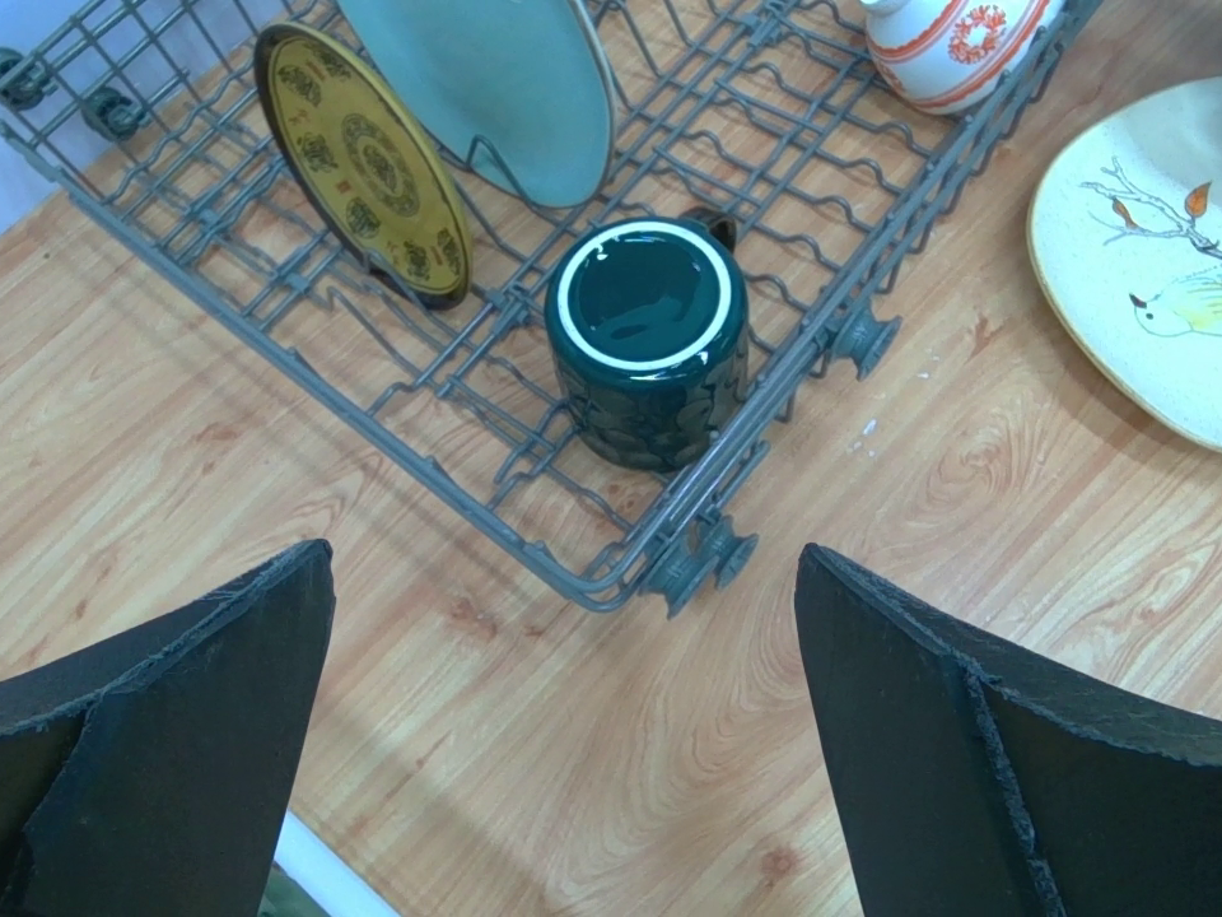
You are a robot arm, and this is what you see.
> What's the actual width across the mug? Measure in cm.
8.1 centimetres
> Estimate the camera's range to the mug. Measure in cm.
33.0 centimetres
